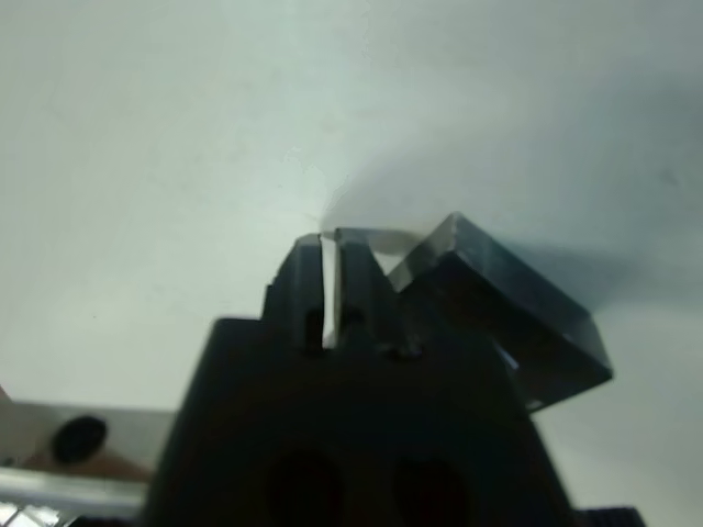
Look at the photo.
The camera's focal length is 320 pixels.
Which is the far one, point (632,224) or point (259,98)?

point (259,98)

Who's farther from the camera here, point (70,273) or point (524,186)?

point (70,273)

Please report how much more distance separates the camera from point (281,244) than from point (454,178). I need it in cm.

~3.9 cm

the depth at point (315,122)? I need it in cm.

~10.8 cm

